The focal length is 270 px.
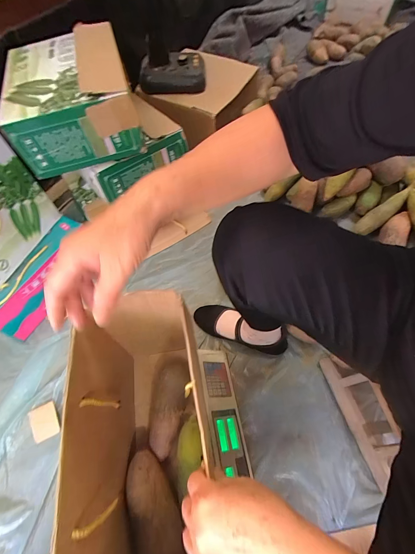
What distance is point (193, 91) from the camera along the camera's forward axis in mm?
1009

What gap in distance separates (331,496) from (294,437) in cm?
12.7

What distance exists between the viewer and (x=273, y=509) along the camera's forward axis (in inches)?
8.41

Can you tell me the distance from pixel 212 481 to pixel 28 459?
57.3cm

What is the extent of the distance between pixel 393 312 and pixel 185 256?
594 millimetres

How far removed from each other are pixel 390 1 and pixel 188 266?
1.980 m

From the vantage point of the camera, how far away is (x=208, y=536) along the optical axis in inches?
8.21

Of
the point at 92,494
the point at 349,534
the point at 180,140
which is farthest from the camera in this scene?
the point at 180,140

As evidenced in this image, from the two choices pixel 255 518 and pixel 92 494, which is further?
pixel 92 494

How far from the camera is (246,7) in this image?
4.657 ft

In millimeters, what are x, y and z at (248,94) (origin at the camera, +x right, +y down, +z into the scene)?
(159, -711, 1056)

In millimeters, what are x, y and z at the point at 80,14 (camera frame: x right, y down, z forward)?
(-367, -753, 770)

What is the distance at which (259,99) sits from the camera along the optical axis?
1.099 metres

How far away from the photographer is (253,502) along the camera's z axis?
21.9 cm

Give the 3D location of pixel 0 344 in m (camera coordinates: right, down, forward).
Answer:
(-0.580, 0.189, 0.726)

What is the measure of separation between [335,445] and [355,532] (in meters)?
0.144

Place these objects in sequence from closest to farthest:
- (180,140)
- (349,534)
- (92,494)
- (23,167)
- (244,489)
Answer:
(244,489) < (92,494) < (349,534) < (23,167) < (180,140)

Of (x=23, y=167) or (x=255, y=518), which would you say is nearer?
(x=255, y=518)

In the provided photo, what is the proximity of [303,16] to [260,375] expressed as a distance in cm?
210.5

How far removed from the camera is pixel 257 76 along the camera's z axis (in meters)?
1.085

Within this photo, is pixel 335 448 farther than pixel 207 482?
Yes

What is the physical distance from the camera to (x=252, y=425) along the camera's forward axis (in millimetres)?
588

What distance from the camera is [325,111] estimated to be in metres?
0.248
